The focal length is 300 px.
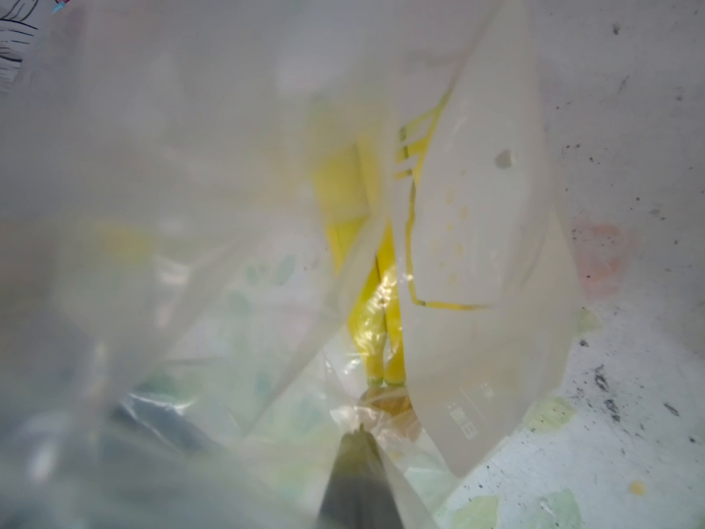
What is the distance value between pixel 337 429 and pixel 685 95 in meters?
0.30

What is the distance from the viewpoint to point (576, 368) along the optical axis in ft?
0.59

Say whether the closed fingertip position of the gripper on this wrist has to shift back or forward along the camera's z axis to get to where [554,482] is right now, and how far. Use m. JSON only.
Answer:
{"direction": "forward", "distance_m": 0.092}

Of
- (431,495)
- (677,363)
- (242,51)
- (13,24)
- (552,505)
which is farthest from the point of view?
(13,24)

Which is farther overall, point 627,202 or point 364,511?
point 627,202

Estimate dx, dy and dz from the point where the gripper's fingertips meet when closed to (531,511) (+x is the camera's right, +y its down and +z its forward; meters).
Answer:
(0.118, 0.100, 0.097)

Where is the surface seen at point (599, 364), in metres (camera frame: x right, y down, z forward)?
(0.151, 0.057, 0.176)

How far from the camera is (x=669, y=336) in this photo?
162mm

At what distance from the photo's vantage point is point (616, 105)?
0.568 ft

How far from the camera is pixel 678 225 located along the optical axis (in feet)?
0.53

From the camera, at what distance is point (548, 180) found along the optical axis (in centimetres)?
18.6

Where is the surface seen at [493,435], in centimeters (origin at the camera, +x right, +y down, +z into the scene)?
(9.7, 11.0, 19.7)

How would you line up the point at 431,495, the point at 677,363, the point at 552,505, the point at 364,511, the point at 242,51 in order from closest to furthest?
the point at 364,511 < the point at 677,363 < the point at 552,505 < the point at 431,495 < the point at 242,51

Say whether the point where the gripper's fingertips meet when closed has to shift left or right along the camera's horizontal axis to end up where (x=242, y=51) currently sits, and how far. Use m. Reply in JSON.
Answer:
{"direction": "left", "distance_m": 0.109}

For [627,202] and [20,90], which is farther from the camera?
[20,90]

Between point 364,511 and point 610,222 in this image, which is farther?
point 610,222

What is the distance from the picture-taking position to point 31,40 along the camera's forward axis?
418mm

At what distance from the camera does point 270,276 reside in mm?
285

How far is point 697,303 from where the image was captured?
157 mm

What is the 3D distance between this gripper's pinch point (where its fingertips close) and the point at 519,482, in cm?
17.2

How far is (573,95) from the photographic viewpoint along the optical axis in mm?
182

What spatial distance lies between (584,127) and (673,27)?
57mm

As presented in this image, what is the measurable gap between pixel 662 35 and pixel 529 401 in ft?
0.69

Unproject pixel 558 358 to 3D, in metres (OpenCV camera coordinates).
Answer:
(0.132, 0.056, 0.185)

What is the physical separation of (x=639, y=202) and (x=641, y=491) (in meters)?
0.16

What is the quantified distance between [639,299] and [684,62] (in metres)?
0.12

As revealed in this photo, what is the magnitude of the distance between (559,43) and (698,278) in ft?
0.49
